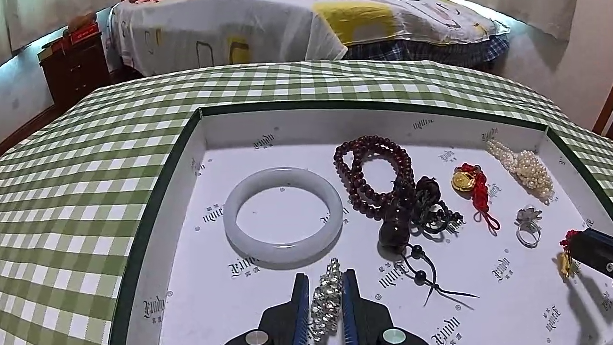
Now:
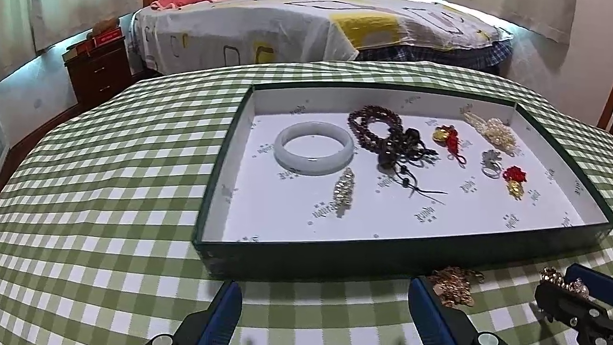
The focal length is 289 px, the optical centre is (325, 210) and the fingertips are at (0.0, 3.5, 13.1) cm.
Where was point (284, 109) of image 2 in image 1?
[246, 140]
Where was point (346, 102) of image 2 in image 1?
[331, 130]
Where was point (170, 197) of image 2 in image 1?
[92, 293]
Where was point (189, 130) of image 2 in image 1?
[124, 174]
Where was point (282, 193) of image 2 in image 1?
[235, 303]
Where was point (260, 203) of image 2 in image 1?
[203, 322]
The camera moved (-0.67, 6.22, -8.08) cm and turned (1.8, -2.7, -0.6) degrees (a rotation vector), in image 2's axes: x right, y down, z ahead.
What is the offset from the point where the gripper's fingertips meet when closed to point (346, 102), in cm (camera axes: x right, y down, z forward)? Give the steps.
Match in image 1: (331, 130)
Lens distortion: too large to triangulate
Depth by eye: about 29.6 cm
Right of the camera: about 2.2 cm
Down from the camera: about -11.6 cm
From the fingertips = (right, down, depth) - fingertips = (2.2, -11.6, 29.6) - (0.0, 3.5, 13.1) = (2.2, -15.1, 16.5) cm
Between the fingers? no
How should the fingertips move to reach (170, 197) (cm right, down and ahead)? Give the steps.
Match in image 1: (92, 293)
Lens distortion: too large to triangulate
Depth by eye: about 20.9 cm
Right of the camera: about -12.5 cm
Down from the camera: about -1.0 cm
From the fingertips = (right, down, depth) - fingertips = (-12.5, -1.0, 20.9) - (0.0, 3.5, 13.1) = (-12.5, -4.5, 7.8) cm
Between the fingers? no
